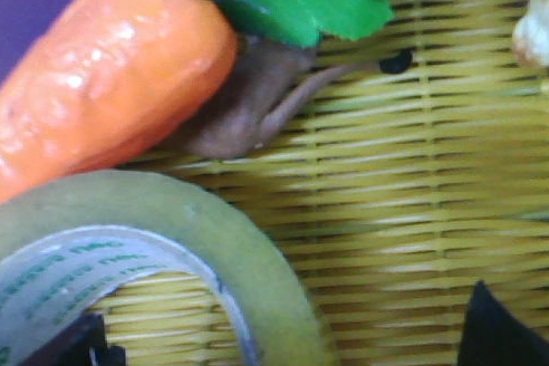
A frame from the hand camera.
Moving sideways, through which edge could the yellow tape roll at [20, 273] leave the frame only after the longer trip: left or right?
Right.

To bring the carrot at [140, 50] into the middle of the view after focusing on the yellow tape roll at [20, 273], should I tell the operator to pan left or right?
Right.

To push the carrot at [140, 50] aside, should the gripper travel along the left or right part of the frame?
Left.

